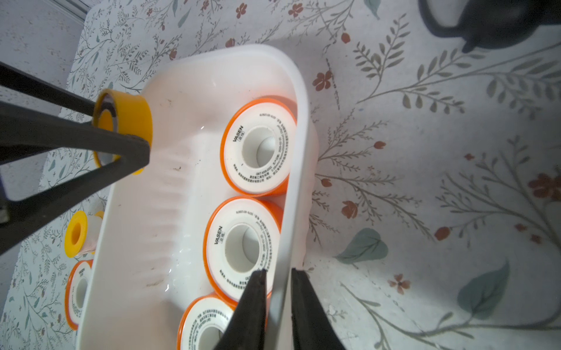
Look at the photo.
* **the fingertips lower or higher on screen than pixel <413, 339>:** higher
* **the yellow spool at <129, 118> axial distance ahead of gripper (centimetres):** 6
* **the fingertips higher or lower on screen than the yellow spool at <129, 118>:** lower
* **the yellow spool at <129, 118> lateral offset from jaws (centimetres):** 9 to the left
